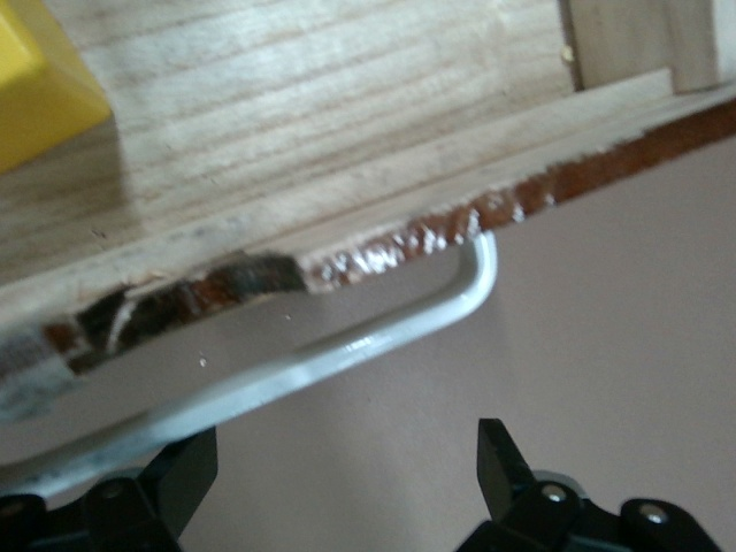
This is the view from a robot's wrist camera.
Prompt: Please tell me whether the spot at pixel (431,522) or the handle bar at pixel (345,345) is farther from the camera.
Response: The spot at pixel (431,522)

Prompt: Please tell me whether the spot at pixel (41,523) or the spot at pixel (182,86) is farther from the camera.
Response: The spot at pixel (182,86)

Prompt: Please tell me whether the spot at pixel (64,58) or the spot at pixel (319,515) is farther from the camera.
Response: The spot at pixel (319,515)

